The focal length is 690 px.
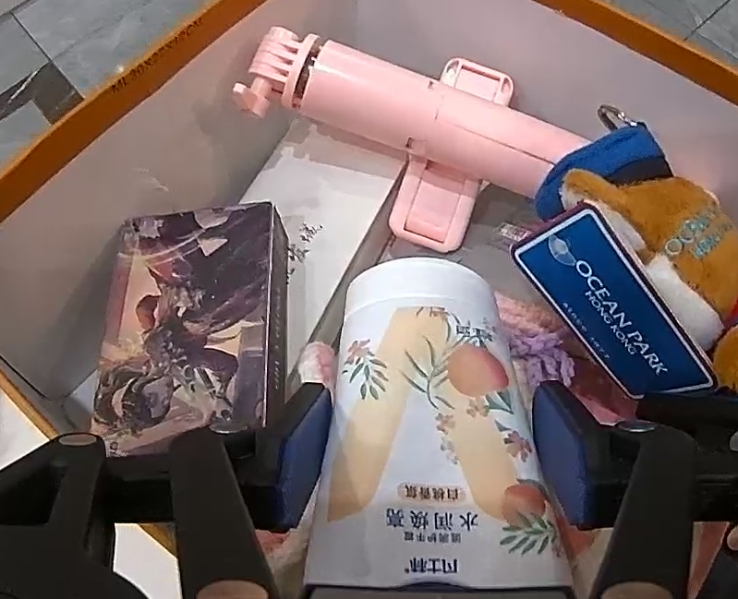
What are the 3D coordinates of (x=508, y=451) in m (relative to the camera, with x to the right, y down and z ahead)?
(0.027, 0.030, 0.130)

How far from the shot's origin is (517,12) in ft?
0.764

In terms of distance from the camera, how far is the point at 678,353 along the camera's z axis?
0.514 feet

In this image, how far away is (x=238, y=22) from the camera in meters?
0.226

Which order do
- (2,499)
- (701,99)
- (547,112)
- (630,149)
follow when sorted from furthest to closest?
1. (547,112)
2. (701,99)
3. (630,149)
4. (2,499)

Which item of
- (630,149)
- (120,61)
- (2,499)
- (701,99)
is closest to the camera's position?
(2,499)

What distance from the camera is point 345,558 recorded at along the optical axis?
120 mm

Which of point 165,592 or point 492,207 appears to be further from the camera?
point 492,207

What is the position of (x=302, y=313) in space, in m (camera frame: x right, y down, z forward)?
(-0.023, 0.005, 0.237)

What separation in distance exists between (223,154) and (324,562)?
17.9cm

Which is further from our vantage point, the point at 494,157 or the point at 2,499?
the point at 494,157

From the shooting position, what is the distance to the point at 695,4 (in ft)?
3.283

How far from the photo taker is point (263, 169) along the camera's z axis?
0.882 feet

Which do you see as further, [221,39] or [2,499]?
[221,39]

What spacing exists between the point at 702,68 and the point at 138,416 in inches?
8.26

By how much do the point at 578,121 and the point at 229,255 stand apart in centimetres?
14.4

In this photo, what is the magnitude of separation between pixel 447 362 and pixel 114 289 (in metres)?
0.126

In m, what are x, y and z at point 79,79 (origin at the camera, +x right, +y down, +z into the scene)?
(-0.433, -0.312, 0.919)

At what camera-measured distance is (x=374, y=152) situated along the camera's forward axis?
10.32 inches

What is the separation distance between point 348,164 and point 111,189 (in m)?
0.091

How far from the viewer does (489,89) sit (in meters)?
0.252

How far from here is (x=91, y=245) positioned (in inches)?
8.83

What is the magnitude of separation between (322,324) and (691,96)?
0.493ft
